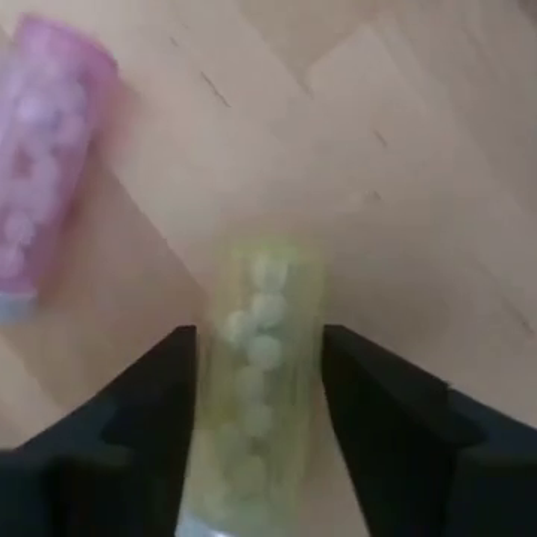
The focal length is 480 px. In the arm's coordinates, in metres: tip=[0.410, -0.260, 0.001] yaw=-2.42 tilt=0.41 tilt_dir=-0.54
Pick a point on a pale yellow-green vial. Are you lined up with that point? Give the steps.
Pale yellow-green vial: pixel (257, 372)
Spot straight below the gripper: (260, 349)
Error right in the image ≈ -0.001 m
Error up in the image ≈ -0.002 m
Image right, in the arm's axes = (cos(yaw), sin(yaw)) = (cos(-2.42), sin(-2.42)) = (-0.751, -0.661)
Image up, in the arm's axes = (-sin(yaw), cos(yaw)) = (0.661, -0.751)
Move = error right * image right + error up * image up = -0.001 * (-0.751, -0.661) + (-0.002) * (0.661, -0.751) = (-0.001, 0.002) m
Target = tip + move = (0.410, -0.260) + (-0.001, 0.002) = (0.409, -0.258) m
Distance to move = sqrt((-0.001)^2 + 0.002^2) = 0.002 m
Lined up (within 0.02 m)? 0.002 < 0.02, so yes
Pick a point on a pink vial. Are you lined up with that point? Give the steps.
Pink vial: pixel (14, 188)
Spot straight below the gripper: (260, 349)
Error right in the image ≈ -0.046 m
Error up in the image ≈ 0.032 m
Image right, in the arm's axes = (cos(yaw), sin(yaw)) = (cos(-2.42), sin(-2.42)) = (-0.751, -0.661)
Image up, in the arm's axes = (-sin(yaw), cos(yaw)) = (0.661, -0.751)
Move = error right * image right + error up * image up = -0.046 * (-0.751, -0.661) + 0.032 * (0.661, -0.751) = (0.056, 0.006) m
Target = tip + move = (0.410, -0.260) + (0.056, 0.006) = (0.466, -0.254) m
Distance to move = sqrt(0.056^2 + 0.006^2) = 0.056 m
Lined up (within 0.02 m)? 0.056 >= 0.02, so no
